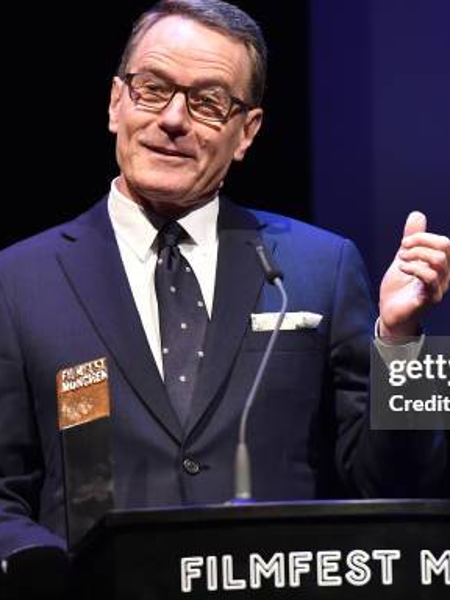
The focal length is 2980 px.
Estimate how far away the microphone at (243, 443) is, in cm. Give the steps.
Edges: (267, 250), (241, 502)
Real size across the line of sight ≈ 34.8 cm
Size in the image = √((267 - 241)² + (502 - 250)²) = 253 px
Depth = focal length · real size / size in the image = 2980 · 34.8 / 253 = 409.9 cm
